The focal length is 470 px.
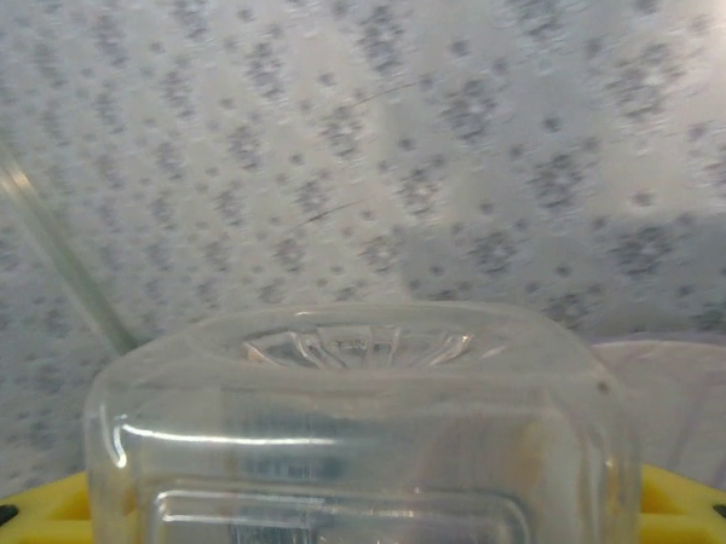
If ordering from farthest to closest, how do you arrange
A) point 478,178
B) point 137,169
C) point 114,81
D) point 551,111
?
point 137,169 > point 114,81 > point 478,178 > point 551,111

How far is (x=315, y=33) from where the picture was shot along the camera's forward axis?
38.1 centimetres

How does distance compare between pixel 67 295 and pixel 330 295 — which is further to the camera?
pixel 67 295

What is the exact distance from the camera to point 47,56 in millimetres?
522

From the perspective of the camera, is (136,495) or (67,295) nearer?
(136,495)

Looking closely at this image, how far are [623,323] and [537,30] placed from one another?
9.93 inches

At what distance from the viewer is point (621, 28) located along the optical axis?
29.6 cm

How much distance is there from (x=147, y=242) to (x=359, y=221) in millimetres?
344

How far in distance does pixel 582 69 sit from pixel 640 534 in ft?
1.078

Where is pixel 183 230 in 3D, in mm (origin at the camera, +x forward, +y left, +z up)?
(599, 229, 53)

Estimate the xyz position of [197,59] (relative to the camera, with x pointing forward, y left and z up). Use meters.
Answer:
(0.442, 0.156, 0.200)

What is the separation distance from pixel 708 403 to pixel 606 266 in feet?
0.465

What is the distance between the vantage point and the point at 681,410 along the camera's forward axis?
0.282 metres

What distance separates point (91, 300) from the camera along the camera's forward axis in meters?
0.772

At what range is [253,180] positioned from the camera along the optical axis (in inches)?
19.65

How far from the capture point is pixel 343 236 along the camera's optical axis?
49.1 cm

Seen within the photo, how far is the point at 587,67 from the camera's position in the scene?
315 mm

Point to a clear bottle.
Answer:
(356, 433)
